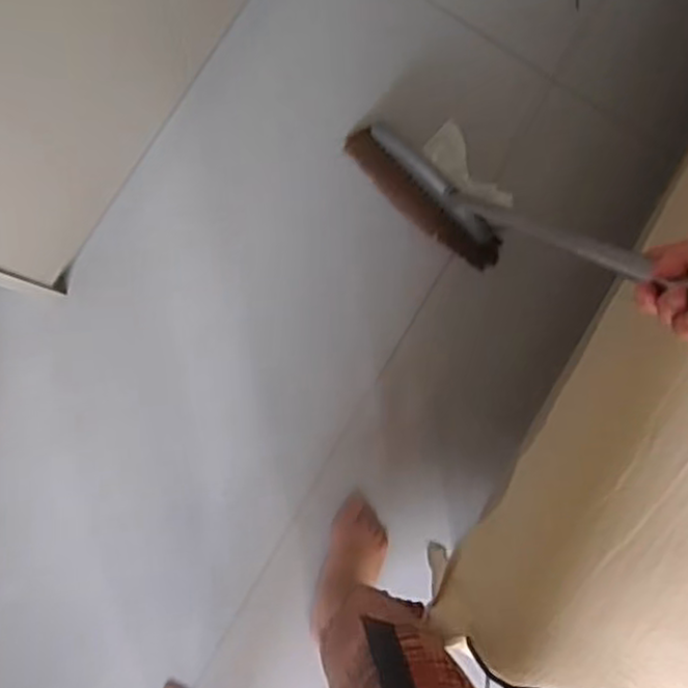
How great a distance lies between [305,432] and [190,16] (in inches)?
26.69

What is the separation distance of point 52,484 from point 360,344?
0.581 meters

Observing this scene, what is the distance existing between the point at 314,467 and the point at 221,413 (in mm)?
179

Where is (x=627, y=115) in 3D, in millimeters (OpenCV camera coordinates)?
(535, -435, 1351)

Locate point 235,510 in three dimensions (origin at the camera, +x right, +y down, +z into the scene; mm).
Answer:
(-178, 268, 1222)

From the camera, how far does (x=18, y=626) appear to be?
51.43 inches

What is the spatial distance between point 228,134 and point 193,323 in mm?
315

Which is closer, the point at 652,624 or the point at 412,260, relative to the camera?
the point at 652,624

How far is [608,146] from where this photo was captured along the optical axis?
1379 millimetres

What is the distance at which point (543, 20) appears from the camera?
129.7cm

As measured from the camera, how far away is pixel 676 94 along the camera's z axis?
133.4 cm

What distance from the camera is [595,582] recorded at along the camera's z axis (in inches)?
28.82

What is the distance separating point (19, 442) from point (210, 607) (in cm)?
42.6

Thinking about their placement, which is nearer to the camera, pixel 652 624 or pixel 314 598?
pixel 652 624

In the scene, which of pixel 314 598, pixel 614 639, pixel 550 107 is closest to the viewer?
pixel 614 639

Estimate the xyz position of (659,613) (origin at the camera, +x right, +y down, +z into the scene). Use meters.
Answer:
(0.313, 0.264, 0.732)

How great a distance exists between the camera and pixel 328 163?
1216mm

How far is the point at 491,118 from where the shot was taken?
1.338 metres

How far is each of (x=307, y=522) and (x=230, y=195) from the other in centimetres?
55.0

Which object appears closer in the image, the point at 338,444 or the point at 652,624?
the point at 652,624

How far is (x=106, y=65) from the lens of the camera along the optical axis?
980 millimetres

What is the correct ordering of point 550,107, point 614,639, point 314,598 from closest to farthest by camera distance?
point 614,639, point 314,598, point 550,107

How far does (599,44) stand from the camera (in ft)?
4.272
